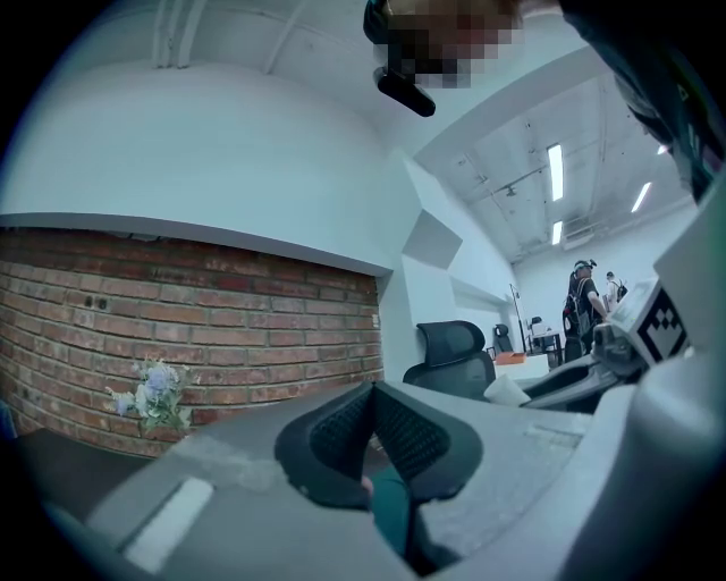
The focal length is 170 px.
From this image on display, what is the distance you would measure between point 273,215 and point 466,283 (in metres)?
1.33

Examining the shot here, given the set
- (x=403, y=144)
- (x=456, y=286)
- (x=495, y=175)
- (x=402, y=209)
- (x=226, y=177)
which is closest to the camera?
(x=226, y=177)

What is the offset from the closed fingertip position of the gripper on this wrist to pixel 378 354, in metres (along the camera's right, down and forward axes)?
(0.044, 0.211, 0.611)

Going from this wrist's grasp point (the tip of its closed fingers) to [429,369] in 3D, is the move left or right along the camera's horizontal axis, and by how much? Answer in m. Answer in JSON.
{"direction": "right", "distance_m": 0.198}

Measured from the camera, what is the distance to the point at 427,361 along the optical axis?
0.50 meters

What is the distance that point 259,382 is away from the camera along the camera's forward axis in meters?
0.43

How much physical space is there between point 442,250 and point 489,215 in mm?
2796

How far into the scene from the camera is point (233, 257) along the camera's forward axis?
0.47 meters

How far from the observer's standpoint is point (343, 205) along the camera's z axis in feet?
2.10

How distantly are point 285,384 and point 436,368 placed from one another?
1.622 ft

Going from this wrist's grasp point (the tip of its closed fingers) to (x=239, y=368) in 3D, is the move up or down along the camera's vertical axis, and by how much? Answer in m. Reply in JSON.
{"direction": "down", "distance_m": 0.162}

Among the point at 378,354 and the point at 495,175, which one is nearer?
the point at 378,354

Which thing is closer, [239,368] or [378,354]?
[239,368]

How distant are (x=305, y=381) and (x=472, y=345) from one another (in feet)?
2.13

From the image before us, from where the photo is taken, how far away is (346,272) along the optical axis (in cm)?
73.3

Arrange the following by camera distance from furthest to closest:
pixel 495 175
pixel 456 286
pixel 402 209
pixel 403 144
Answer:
pixel 495 175 > pixel 456 286 > pixel 403 144 > pixel 402 209

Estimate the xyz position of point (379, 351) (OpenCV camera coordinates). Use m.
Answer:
(0.058, 0.252, 0.731)

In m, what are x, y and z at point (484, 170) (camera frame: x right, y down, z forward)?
(1.645, -1.718, 1.785)

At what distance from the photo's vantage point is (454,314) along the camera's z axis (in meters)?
0.85

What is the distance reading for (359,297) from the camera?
2.424ft

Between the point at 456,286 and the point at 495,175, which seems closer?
the point at 456,286

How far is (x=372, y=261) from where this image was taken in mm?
660

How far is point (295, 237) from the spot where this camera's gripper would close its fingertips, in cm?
49.1

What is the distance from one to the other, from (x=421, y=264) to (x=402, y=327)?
1.039 feet

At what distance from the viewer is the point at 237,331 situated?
1.419ft

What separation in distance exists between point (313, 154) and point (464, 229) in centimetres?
166.3

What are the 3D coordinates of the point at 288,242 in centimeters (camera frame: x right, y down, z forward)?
(-23.0, -15.4, 46.8)
